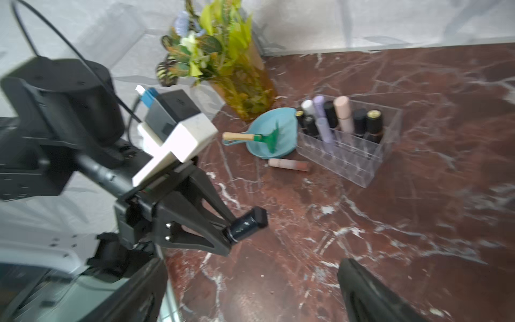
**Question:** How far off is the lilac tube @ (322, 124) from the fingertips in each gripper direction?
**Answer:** 115 mm right, then 6 mm up, then 232 mm forward

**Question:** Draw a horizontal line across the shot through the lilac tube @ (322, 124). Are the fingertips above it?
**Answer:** No

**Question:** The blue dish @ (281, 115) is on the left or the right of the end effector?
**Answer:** Right

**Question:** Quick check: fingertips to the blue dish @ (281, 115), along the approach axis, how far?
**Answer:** 432 mm

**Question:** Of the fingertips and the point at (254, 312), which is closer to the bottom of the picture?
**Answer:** The point at (254, 312)

